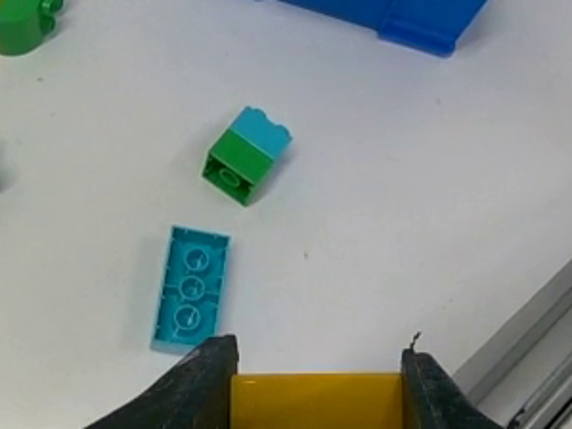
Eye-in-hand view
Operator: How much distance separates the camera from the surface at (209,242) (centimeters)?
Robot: 41.0 centimeters from the camera.
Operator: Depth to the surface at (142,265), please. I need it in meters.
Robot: The camera is 0.413 meters from the surface at (142,265).
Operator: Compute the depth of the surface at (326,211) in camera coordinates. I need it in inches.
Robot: Depth: 17.8 inches.
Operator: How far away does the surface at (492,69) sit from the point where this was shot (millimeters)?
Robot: I'd estimate 521 millimeters.
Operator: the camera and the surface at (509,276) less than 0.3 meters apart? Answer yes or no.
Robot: No.
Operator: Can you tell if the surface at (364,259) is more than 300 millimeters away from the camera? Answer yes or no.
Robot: Yes.
